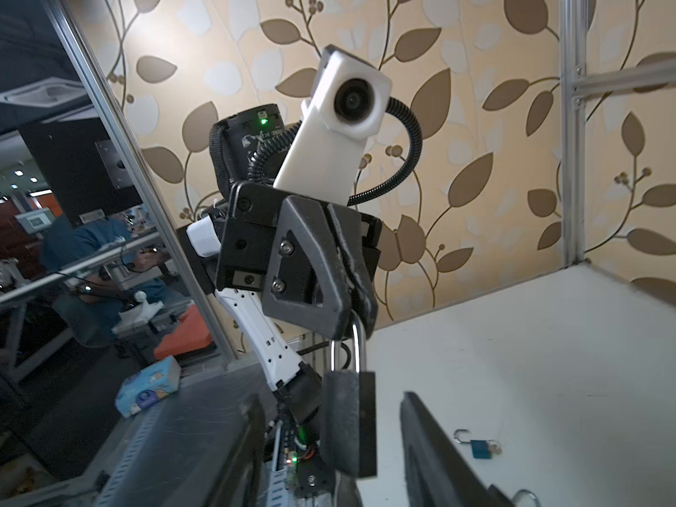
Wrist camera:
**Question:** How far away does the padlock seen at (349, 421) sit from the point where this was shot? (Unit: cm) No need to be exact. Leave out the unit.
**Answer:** 10

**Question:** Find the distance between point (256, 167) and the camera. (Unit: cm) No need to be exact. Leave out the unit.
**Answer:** 22

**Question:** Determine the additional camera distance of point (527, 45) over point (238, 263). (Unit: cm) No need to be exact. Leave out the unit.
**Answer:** 48

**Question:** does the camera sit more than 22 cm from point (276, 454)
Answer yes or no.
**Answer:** Yes.

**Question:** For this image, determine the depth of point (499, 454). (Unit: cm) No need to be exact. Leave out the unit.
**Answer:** 45

